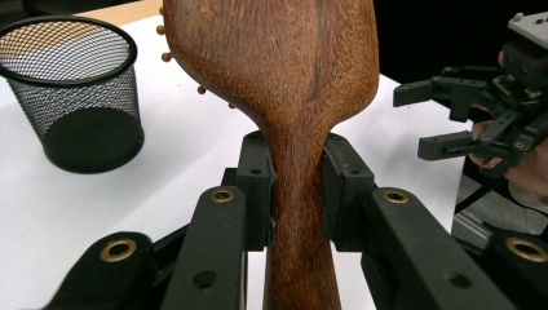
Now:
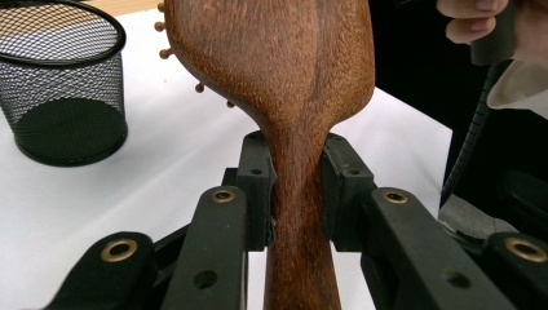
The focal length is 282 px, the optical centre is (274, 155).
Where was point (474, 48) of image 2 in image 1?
moved
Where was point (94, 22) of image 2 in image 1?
[108, 36]
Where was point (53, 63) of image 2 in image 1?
[72, 83]
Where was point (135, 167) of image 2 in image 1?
[151, 172]
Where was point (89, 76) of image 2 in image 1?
[105, 90]
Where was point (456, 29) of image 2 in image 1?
moved
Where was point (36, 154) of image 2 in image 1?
[62, 163]
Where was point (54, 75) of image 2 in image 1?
[74, 93]
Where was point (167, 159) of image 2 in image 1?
[181, 163]
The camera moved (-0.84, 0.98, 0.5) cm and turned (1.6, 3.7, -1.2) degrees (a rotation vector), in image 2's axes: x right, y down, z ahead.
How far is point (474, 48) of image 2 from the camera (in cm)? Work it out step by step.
In image 1: it moved, so can't triangulate
Depth ≈ 20.1 cm
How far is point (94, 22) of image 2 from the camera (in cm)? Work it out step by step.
In image 1: (108, 36)
Lens distortion: small
With the camera's turn undone = (108, 36) rotated by (-1.6, -3.7, 1.2) degrees = (87, 37)
Shift in y = 37 − 22 = 15 px
Pixels from centre = 37 − 155 = -118 px
Depth = (focal length × move down − pixels from centre × move ahead) ÷ shift = (282 × 0.98 − (-118) × 0.5) ÷ 15 = (276.36 − (-59)) ÷ 15 = 335.36 ÷ 15 = 22.4 cm
